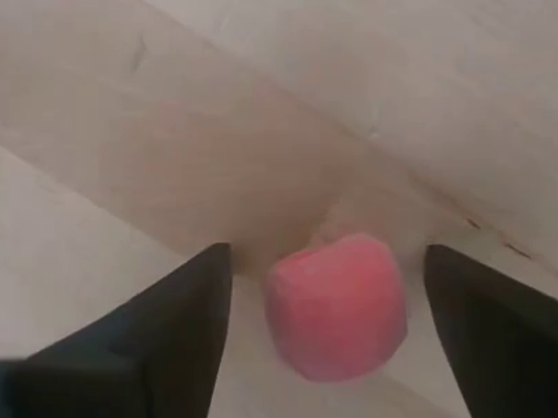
width (the pink berry) (inches): 1.4
the pink berry depth (from camera) (inches): 4.6
